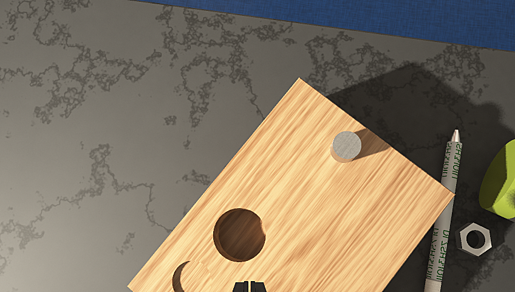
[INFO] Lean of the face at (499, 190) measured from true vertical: 0 deg
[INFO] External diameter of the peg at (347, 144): 1.5 centimeters
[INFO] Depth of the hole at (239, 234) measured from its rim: 2.2 centimeters
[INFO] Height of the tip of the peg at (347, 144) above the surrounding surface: 1.6 centimeters
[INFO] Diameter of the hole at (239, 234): 3.0 centimeters
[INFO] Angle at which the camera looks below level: 79 deg
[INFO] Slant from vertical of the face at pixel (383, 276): 90 deg
